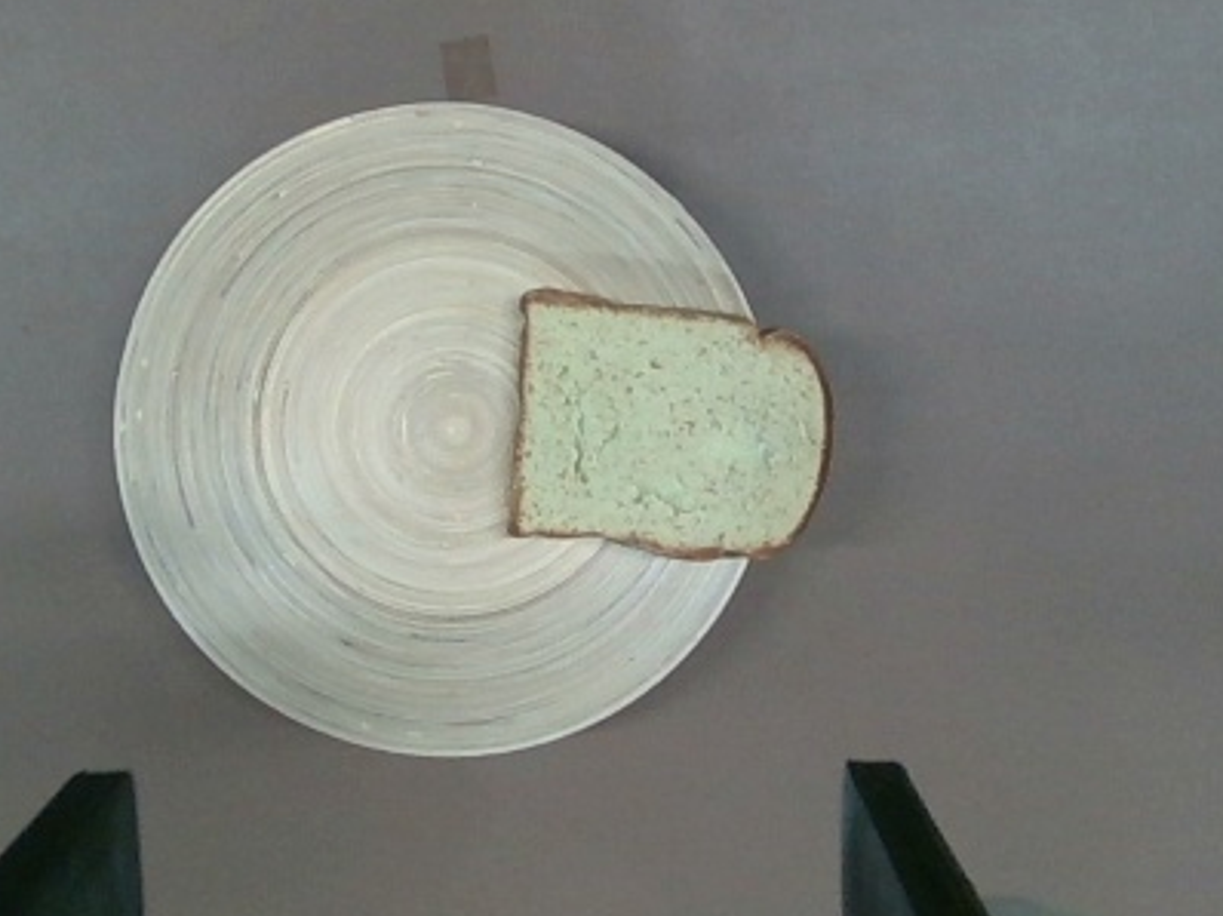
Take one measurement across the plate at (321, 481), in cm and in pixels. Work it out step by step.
Actual span ≈ 30.8 cm
Opposite edges: (426, 754), (434, 103)
Span in pixels = √((434 - 426)² + (754 - 103)²) = 651 px
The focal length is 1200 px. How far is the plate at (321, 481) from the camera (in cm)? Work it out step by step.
Depth = focal length × actual span / span in pixels = 1200 × 30.8 / 651 = 56.8 cm
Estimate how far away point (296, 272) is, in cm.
56.1
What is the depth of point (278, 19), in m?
0.573
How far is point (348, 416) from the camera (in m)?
0.575
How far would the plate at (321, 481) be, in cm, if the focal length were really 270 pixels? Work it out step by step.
Depth = focal length × actual span / span in pixels = 270 × 30.8 / 651 = 12.8 cm
